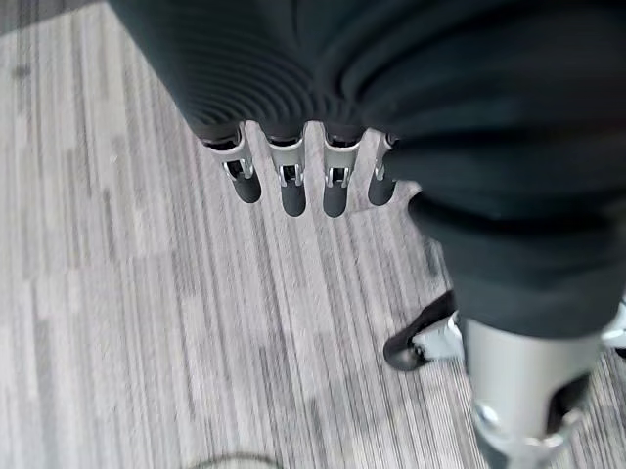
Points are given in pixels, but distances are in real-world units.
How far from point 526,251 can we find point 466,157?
1.02 inches

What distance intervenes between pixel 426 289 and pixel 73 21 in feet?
2.76

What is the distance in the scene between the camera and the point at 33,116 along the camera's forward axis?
1.918ft

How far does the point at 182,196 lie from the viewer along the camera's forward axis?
53.0cm

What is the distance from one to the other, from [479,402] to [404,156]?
0.318 ft

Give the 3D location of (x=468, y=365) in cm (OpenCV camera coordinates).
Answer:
(5.5, 4.3, 11.5)

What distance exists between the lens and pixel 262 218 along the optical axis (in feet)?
1.67

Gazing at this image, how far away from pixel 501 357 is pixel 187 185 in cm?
54.3

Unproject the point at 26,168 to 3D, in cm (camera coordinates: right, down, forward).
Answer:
(-54.8, -15.5, 57.3)

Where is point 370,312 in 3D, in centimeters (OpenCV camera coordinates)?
(7.8, 9.4, 47.4)

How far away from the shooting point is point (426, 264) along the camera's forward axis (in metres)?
0.47

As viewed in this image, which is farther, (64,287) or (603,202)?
(64,287)

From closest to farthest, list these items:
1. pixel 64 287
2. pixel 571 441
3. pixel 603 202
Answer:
pixel 603 202 → pixel 571 441 → pixel 64 287

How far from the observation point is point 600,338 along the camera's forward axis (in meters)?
0.09

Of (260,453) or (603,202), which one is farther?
(260,453)

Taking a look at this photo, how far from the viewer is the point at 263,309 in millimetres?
491

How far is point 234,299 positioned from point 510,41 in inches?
19.46

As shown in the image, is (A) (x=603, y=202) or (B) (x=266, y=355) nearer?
(A) (x=603, y=202)

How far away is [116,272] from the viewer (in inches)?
20.73

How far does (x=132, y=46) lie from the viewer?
1.903ft

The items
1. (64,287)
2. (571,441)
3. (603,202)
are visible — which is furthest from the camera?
(64,287)

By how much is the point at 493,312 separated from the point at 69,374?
0.66 m

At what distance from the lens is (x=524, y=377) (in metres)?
0.09
